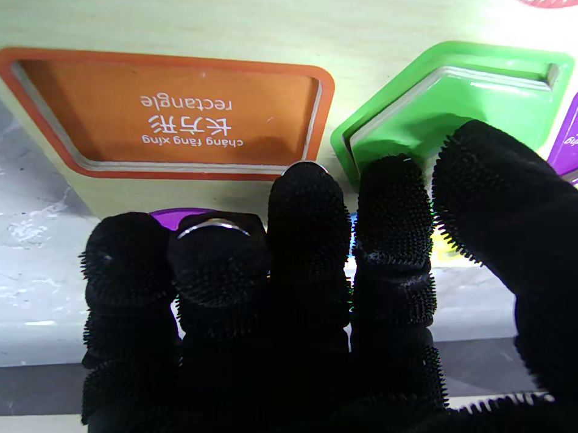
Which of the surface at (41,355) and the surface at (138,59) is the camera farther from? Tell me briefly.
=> My answer is the surface at (41,355).
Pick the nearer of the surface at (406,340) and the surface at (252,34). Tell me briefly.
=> Going with the surface at (252,34).
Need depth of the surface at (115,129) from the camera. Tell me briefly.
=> 8.0 cm.
